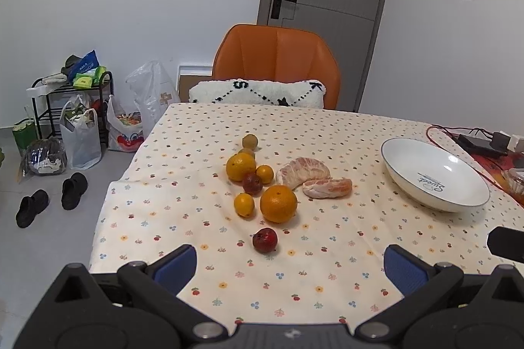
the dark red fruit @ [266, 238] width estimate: 1.0 inches
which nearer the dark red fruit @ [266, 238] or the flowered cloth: the dark red fruit
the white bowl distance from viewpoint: 18.8 inches
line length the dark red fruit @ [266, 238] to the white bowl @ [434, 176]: 14.1 inches
